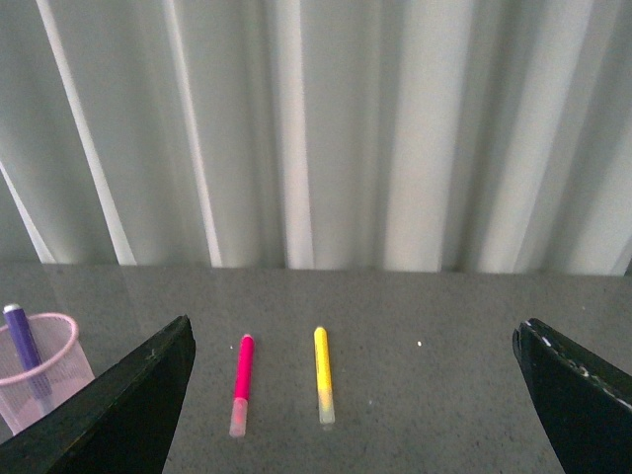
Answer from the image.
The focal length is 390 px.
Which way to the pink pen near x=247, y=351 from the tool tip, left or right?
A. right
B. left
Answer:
B
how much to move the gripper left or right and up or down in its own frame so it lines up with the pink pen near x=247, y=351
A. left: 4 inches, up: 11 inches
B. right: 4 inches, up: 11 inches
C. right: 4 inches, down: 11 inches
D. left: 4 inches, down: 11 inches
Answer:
D
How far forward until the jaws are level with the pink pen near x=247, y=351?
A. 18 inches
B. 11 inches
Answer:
B
